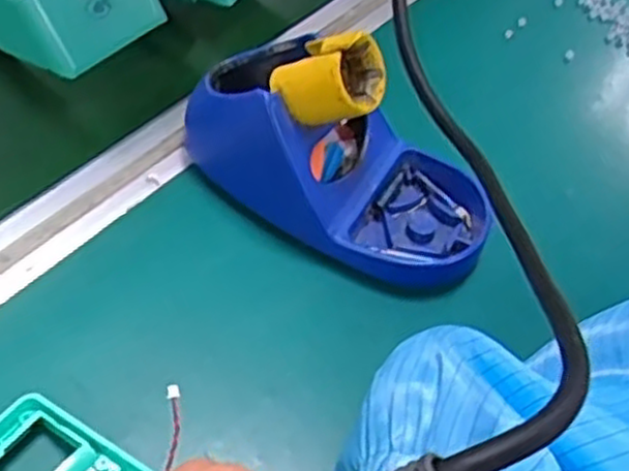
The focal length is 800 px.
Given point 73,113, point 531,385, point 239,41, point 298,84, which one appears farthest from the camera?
point 239,41

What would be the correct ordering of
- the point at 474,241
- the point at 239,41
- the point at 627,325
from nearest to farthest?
the point at 627,325 → the point at 474,241 → the point at 239,41

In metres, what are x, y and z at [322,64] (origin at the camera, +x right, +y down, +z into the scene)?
(0.003, -0.072, 0.337)

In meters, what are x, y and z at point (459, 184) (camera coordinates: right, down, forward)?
(0.073, -0.026, 0.407)

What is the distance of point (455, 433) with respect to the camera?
0.227 metres

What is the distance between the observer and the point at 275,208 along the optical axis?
38.0 centimetres

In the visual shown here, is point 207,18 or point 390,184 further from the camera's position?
point 207,18

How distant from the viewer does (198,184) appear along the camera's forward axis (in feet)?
1.322

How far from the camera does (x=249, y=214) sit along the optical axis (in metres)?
0.390

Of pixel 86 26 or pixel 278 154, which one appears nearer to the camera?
pixel 278 154

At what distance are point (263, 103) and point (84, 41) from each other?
0.431 feet

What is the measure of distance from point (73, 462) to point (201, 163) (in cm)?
16.6

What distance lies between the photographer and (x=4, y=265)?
364 mm

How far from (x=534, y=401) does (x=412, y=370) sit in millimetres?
38

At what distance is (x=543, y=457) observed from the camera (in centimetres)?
21.8

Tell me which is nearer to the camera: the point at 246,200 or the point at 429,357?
the point at 429,357

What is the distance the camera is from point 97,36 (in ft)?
1.401

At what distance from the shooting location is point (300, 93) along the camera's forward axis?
1.137 ft

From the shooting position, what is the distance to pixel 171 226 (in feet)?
1.271

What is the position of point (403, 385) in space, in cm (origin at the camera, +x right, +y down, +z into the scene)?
(2.8, 4.7, 25.2)

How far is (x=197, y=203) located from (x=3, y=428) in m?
0.142

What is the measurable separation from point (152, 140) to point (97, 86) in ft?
0.181

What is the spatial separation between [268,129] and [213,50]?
142mm
